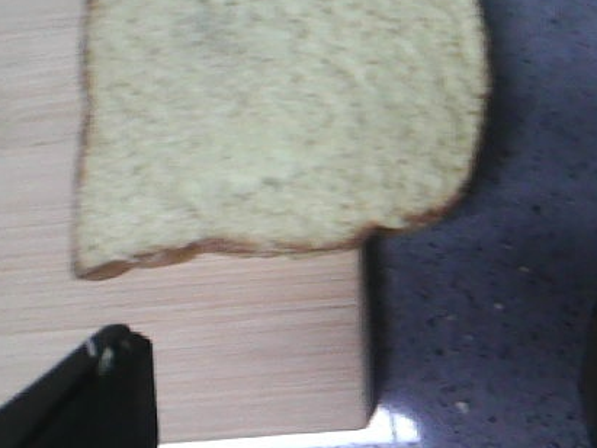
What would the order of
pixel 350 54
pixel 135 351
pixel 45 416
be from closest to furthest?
pixel 45 416 → pixel 135 351 → pixel 350 54

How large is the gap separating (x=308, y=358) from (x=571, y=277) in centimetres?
9.7

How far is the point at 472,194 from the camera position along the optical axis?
0.26m

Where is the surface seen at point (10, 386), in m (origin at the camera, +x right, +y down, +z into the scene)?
(-0.102, 0.057, 0.269)

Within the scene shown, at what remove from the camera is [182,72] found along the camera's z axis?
0.825 ft

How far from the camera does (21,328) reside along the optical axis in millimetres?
271

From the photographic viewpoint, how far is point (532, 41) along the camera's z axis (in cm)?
26.1

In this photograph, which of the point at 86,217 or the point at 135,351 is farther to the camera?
the point at 86,217

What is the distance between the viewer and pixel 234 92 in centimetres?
24.6

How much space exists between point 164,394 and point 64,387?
0.17 metres

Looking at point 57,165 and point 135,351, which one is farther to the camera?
point 57,165

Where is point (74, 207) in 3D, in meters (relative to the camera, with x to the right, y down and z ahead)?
(-0.077, -0.006, 0.254)

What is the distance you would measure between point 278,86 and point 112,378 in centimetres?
15.7

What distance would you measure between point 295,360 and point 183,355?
0.131ft

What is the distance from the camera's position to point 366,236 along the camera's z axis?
0.23 m

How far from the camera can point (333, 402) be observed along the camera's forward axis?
0.805 ft

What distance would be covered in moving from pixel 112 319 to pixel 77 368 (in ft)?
0.55

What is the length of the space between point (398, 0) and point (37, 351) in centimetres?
17.8

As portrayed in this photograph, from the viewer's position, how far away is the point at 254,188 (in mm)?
241

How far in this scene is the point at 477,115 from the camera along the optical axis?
229 mm

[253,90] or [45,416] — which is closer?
[45,416]

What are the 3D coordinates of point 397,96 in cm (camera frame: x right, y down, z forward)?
(3.3, -4.2, 23.4)

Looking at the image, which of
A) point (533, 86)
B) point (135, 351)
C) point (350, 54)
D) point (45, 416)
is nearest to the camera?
point (45, 416)
